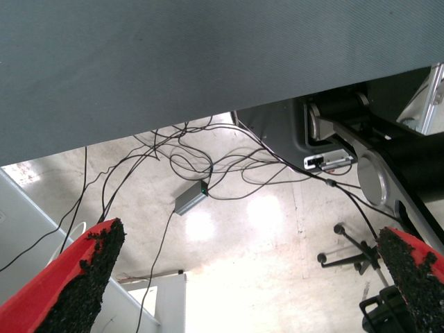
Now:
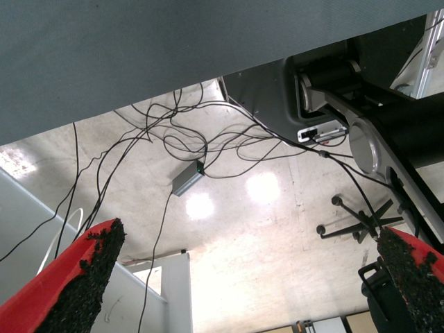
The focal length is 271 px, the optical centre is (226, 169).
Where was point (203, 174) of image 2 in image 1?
[207, 195]
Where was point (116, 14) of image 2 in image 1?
[157, 48]
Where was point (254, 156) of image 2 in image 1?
[258, 179]
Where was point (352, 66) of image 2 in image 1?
[361, 98]
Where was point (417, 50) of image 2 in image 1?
[423, 86]
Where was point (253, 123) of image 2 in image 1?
[260, 147]
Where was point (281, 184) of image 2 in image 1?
[284, 209]
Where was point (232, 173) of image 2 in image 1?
[235, 195]
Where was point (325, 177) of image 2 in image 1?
[328, 205]
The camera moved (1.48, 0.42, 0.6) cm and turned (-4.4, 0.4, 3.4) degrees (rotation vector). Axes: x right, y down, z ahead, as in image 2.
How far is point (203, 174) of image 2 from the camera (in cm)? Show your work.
Same point in image 1: (207, 195)
Lens distortion: small
Without the rotation = (207, 195) rotated by (4.4, -0.4, -3.4) degrees = (206, 175)
Disparity in x = 206 - 203 = 3 px, too small to triangulate
Depth by eye ~ 139.7 cm
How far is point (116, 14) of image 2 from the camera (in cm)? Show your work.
Same point in image 1: (157, 48)
Lens distortion: small
Without the rotation = (157, 48) rotated by (4.4, -0.4, -3.4) degrees = (144, 26)
Disparity in x = 144 - 116 = 28 px
Pixels from centre = 144 - 226 = -82 px
Depth = (focal length * move right - pixels from centre * move ahead) / disparity = (271 * 1.48 - (-82) * 0.6) / 28 = (401.08 - (-49.2)) / 28 = 450.28 / 28 = 16.1 cm
